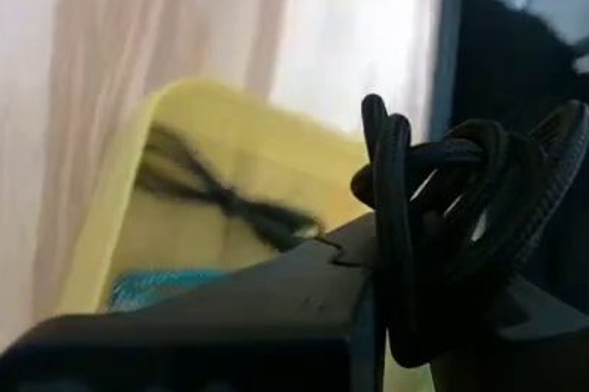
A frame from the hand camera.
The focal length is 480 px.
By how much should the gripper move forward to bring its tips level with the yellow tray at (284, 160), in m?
Still 0.151 meters.
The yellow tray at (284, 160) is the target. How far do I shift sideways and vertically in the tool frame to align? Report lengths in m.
You'd move 0.049 meters to the left and 0.039 meters down.
